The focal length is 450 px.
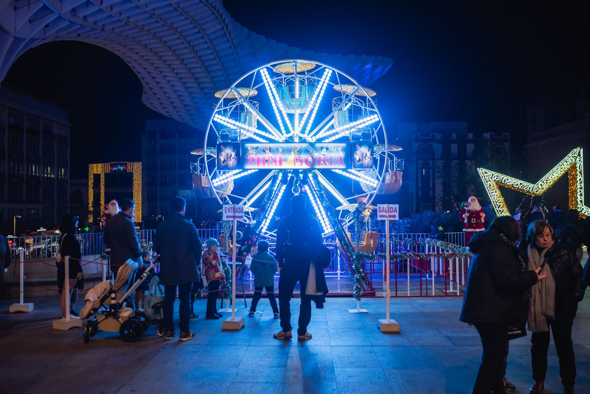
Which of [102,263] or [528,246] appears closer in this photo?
[528,246]

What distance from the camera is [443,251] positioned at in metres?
11.6

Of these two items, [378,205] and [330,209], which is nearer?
[378,205]

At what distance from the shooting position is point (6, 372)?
5102 mm

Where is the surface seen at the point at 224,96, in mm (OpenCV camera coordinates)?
(-2131, -3044, 13531)

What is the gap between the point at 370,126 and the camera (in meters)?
15.3

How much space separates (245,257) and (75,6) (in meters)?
12.7

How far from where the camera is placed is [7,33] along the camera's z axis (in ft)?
49.1

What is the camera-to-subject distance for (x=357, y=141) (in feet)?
40.9

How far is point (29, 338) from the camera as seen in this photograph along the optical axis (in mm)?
6668

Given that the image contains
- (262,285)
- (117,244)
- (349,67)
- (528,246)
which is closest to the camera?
(528,246)

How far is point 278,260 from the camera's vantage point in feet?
20.7

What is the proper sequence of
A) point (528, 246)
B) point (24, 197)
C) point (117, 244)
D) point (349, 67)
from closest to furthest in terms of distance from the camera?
point (528, 246), point (117, 244), point (349, 67), point (24, 197)

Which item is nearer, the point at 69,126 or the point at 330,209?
the point at 330,209

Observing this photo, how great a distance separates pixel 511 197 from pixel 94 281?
102 feet

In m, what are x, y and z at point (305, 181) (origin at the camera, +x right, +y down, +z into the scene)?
(0.32, -0.49, 14.30)

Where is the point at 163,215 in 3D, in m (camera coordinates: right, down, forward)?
(-18.53, 2.56, 62.97)

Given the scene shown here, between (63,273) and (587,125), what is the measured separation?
35017 mm

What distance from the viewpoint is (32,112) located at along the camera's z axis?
53219mm

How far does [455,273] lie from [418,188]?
49091 mm

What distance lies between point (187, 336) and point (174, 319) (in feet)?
4.50

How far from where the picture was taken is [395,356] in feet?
18.0

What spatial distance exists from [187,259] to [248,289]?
5.12 m
